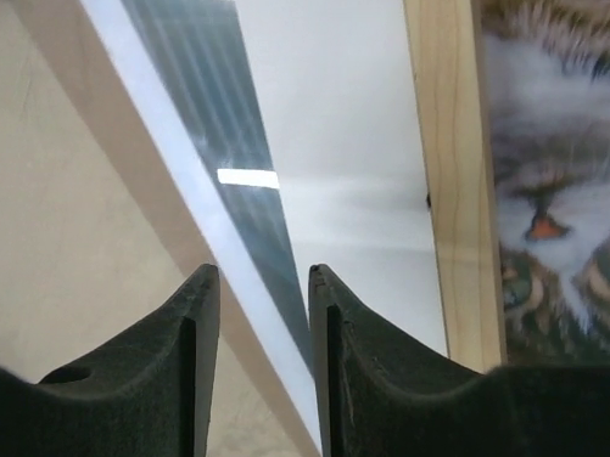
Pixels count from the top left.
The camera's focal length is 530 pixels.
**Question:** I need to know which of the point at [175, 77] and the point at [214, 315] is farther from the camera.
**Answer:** point at [175, 77]

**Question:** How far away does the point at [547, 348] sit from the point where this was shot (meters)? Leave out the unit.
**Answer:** 0.176

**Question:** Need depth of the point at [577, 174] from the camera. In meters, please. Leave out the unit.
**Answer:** 0.148

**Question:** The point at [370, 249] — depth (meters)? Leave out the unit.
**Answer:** 0.181

